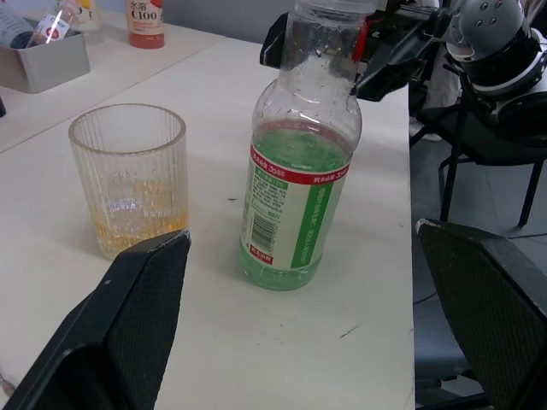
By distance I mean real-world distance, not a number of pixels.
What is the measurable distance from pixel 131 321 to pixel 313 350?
0.564 ft

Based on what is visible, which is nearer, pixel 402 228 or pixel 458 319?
pixel 458 319

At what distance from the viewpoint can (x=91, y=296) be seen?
2.48 inches

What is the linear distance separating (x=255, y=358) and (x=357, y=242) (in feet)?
0.45

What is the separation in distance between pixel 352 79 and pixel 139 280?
0.15m

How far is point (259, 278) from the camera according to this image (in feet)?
0.79

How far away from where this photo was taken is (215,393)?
7.20 inches

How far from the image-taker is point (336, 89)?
0.17 m

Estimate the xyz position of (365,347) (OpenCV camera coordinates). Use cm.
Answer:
(6.0, 9.3, 21.6)

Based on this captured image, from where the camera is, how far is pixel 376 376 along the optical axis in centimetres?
20.2

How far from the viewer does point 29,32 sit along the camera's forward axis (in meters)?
0.45

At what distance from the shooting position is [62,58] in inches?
17.40

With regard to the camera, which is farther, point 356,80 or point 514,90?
point 514,90

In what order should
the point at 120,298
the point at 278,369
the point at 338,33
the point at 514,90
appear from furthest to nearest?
the point at 514,90 > the point at 278,369 > the point at 338,33 > the point at 120,298

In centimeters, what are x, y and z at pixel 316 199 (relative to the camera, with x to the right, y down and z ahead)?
(2.6, -0.3, 19.6)

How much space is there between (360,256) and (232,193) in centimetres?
13.1

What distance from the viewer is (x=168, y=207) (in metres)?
0.22
